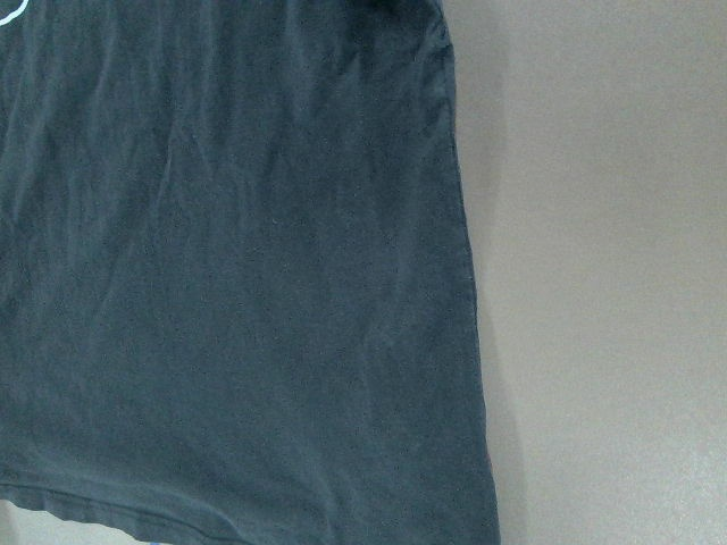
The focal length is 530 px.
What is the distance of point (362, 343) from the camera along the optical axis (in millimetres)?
291

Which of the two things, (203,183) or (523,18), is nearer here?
(523,18)

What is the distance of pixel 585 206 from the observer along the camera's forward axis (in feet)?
0.782

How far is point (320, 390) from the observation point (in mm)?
307

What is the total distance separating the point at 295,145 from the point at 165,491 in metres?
0.261

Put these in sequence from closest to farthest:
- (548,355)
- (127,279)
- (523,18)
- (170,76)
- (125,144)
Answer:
1. (523,18)
2. (548,355)
3. (170,76)
4. (125,144)
5. (127,279)

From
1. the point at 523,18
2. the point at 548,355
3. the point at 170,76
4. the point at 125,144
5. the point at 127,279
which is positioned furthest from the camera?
the point at 127,279

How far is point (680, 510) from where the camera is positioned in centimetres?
25.0

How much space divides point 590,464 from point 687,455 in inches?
1.71

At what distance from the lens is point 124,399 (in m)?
0.368

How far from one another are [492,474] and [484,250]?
12.1cm

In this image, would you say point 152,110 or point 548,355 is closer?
point 548,355

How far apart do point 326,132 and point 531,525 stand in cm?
23.5

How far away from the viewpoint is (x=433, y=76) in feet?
0.791

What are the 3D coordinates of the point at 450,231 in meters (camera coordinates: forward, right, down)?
(0.259, 0.042, -0.020)

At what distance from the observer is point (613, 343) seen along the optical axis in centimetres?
24.6

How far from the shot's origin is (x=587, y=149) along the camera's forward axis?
0.233 m

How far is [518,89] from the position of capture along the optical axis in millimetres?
238

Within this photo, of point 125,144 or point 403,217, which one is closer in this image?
point 403,217

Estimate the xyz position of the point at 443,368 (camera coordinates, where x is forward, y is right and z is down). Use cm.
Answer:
(27.6, 4.1, 5.1)

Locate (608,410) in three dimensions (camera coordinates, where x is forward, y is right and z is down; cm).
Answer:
(25.3, 11.7, 6.7)

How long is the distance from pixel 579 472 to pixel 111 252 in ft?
1.009

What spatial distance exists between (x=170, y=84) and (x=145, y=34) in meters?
0.031
